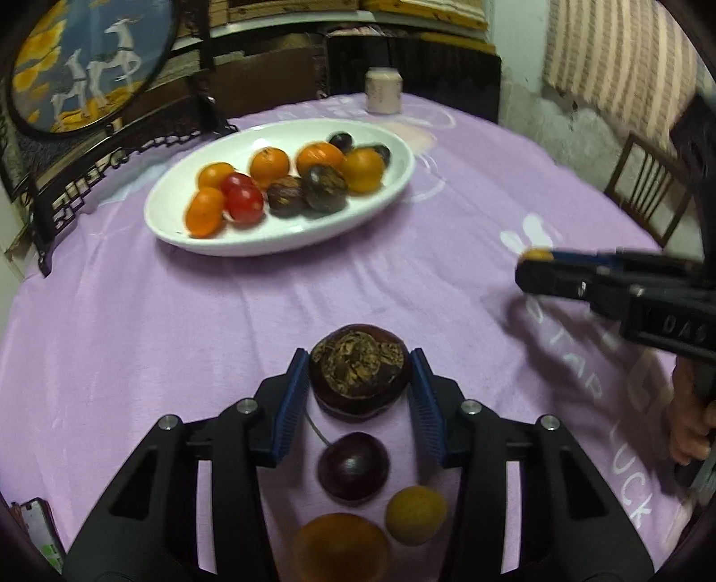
Please tell me whether the spot at x=543, y=141 or the dark mangosteen at x=360, y=370 is farther from the camera. the spot at x=543, y=141
Say the depth of the spot at x=280, y=65. A rough figure will do. ~78 centimeters
How far is the spot at x=282, y=94 from me, looking through this camera? A rough figure will do. ~87 centimeters
i need the depth for the spot at x=305, y=54
A rough figure will do. ~79 centimeters
Which has more distance from the camera: the spot at x=486, y=91 or the spot at x=190, y=213? the spot at x=486, y=91
How far apart, point to point, are the spot at x=305, y=54 and the dark mangosteen at x=360, y=370? A rough figure will do. ~118 centimeters
